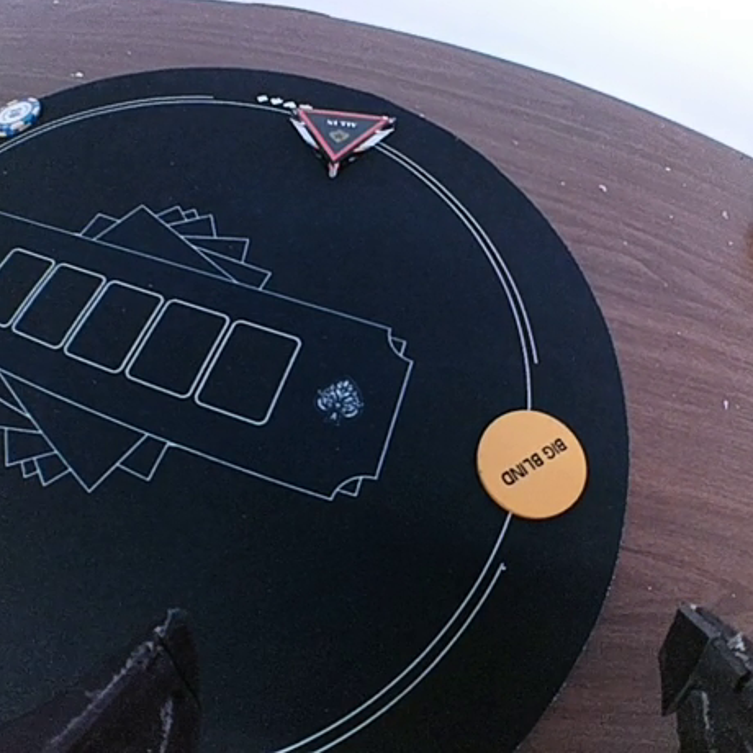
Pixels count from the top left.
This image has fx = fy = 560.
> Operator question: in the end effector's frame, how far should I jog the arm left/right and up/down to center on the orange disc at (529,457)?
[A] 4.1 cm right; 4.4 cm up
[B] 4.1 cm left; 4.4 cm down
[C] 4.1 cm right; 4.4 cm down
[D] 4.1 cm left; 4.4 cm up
[C]
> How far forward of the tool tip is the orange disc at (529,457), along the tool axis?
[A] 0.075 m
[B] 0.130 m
[B]
